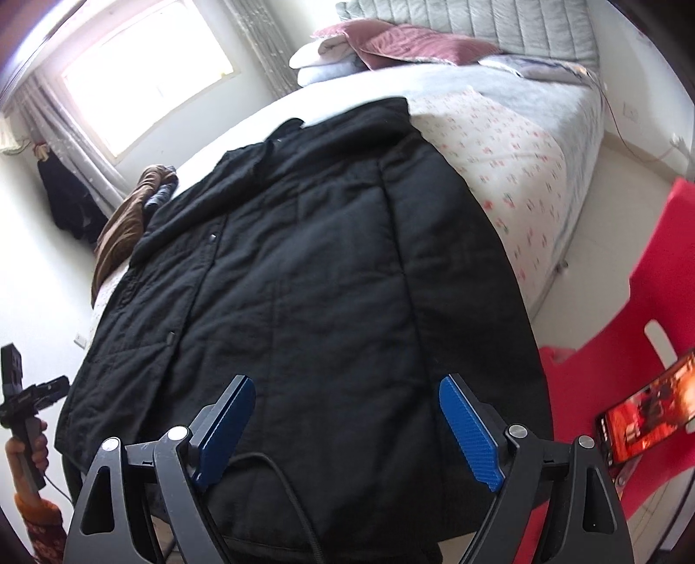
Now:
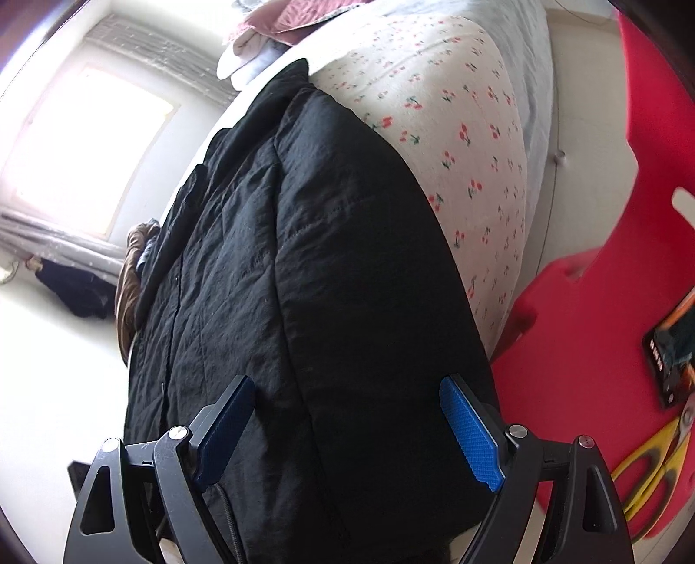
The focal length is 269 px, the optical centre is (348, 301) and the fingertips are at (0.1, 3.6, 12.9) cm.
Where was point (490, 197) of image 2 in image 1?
[526, 287]
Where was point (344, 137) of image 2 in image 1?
[468, 202]
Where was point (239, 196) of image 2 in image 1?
[329, 195]
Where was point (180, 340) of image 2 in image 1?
[222, 297]
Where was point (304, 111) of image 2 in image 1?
[419, 157]
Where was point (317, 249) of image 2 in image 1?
[445, 278]
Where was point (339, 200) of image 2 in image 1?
[460, 246]
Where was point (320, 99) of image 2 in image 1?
[437, 154]
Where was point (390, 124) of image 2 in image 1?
[490, 208]
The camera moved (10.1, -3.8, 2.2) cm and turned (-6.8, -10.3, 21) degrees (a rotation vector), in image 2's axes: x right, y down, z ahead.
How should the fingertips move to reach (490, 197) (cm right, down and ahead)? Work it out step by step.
Same point in image 1: (526, 287)
Lens distortion: too large to triangulate
Estimated depth ≈ 18.8 cm
Right of the camera ≈ 11.8 cm
Down from the camera ≈ -8.7 cm
Offset = (right, down, depth) - fingertips = (11.8, -8.7, 18.8) - (0.1, 3.6, 12.9) = (11.7, -12.3, 5.9) cm
Would closing now pinch that exact spot? no
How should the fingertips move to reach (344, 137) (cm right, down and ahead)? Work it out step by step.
Same point in image 1: (468, 202)
Lens distortion: too large to triangulate
Estimated depth ≈ 16.3 cm
Right of the camera ≈ -0.3 cm
Down from the camera ≈ -11.6 cm
Offset = (right, down, depth) - fingertips = (-0.3, -11.6, 16.3) - (0.1, 3.6, 12.9) = (-0.4, -15.2, 3.4) cm
Would closing now pinch that exact spot? no
